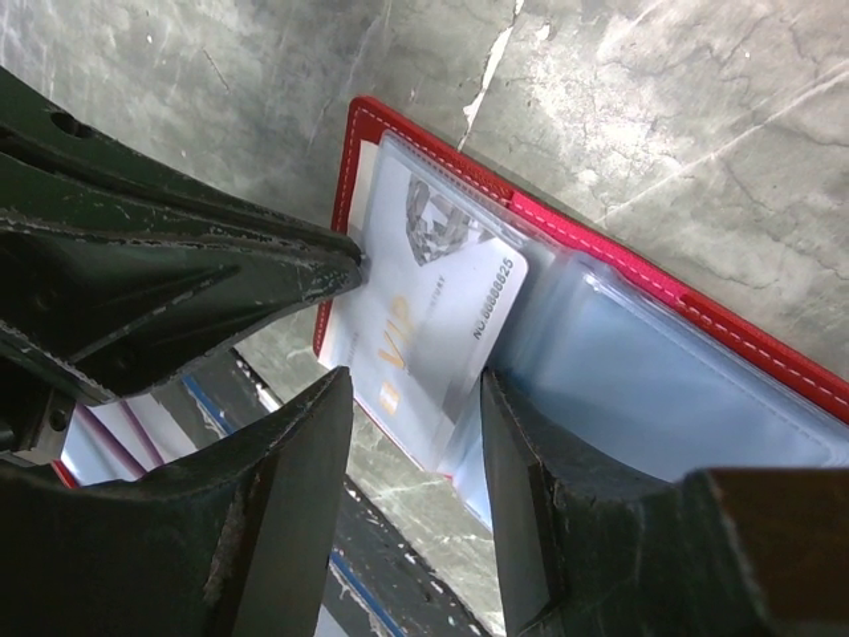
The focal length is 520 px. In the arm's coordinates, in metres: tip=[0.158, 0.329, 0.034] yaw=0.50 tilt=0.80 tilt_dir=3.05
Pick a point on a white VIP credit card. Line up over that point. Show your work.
White VIP credit card: pixel (417, 331)
Spot straight below the gripper: (434, 369)
Error right in the picture ≈ -0.007 m
Error up in the picture ≈ 0.011 m
Picture right, in the arm's axes = (cos(yaw), sin(yaw)) = (cos(0.50), sin(0.50)) = (0.878, 0.479)
Picture up, in the arm's axes = (-sin(yaw), cos(yaw)) = (-0.479, 0.878)
Move = error right × picture right + error up × picture up = -0.007 × (0.878, 0.479) + 0.011 × (-0.479, 0.878) = (-0.011, 0.006) m
Goal = tip + move = (0.158, 0.329) + (-0.011, 0.006) = (0.147, 0.335) m
Length of the move = √((-0.011)² + 0.006²) = 0.013 m
Lined up before the move (within 0.02 m)? 0.013 < 0.02, so yes
